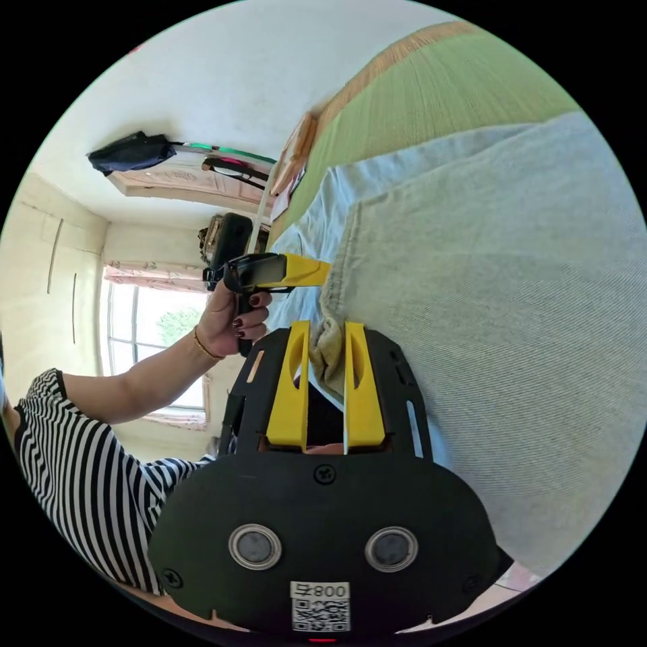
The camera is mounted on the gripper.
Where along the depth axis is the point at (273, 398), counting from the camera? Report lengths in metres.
0.071 m

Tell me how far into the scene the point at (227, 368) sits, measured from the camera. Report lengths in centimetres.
251.7 cm

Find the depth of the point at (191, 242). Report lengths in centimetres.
195.5 cm

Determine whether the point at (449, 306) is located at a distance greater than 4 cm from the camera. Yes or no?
yes

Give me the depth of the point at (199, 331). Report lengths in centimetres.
21.6 cm

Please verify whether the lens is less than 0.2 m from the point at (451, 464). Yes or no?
yes

